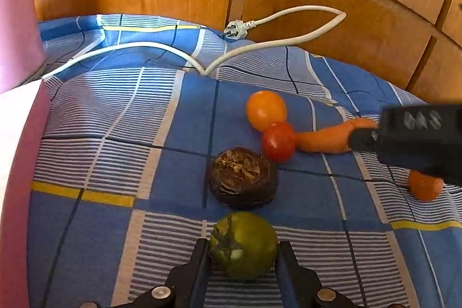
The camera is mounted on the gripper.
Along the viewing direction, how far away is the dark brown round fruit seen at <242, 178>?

Estimated at 13.5 centimetres.

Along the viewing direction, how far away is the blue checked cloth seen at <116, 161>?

Estimated at 14.6 centimetres.

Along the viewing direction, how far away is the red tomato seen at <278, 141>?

Estimated at 16.8 centimetres.

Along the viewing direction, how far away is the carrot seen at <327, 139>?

Estimated at 19.1 centimetres.

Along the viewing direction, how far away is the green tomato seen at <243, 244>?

Estimated at 10.1 centimetres.

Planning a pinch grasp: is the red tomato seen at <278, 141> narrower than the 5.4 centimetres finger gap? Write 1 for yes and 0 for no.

1

